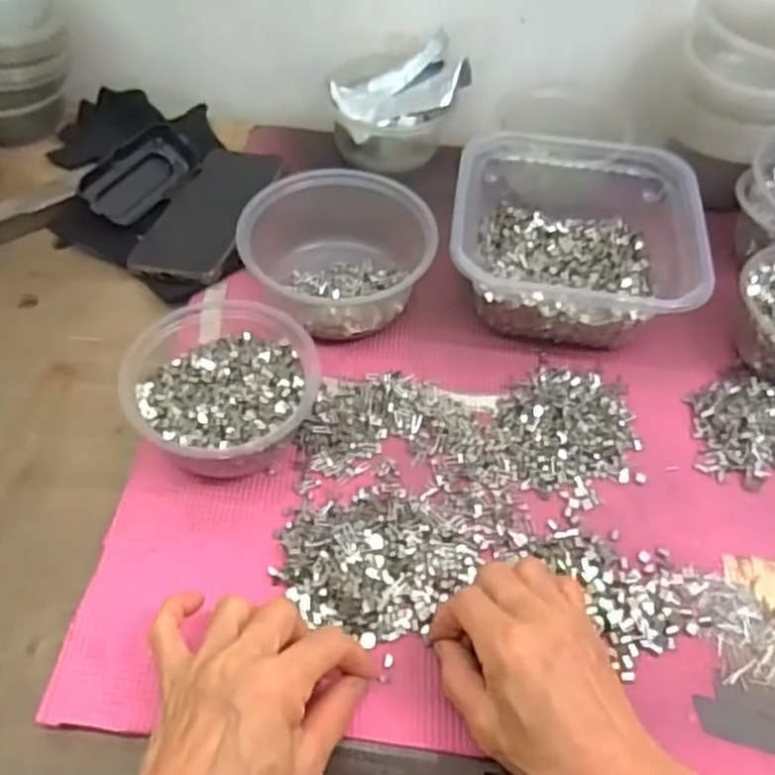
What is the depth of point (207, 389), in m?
0.422
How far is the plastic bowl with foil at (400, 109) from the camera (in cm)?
63.2
